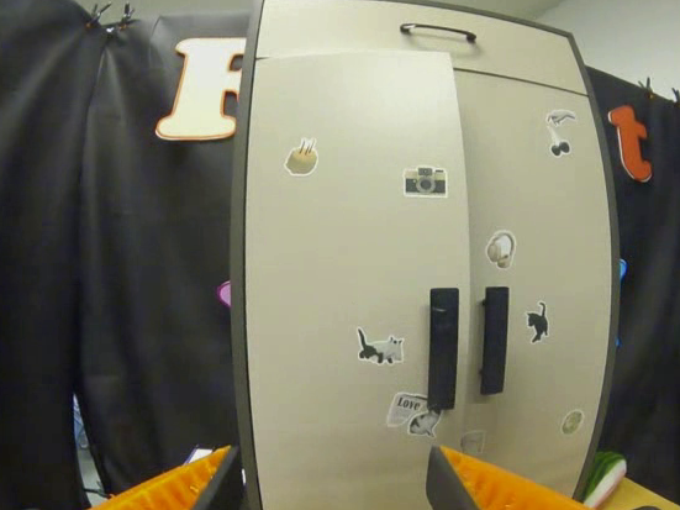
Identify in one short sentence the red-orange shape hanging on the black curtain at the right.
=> It is a decorative letter "t".
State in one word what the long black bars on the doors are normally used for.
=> Opening
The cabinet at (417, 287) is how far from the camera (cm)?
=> Roughly 38.4 centimetres.
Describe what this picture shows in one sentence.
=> A pale cabinet with dark edges and several stickers on its doors stands in front of black curtains decorated with large letters, with orange gripper fingers at the bottom of the view.
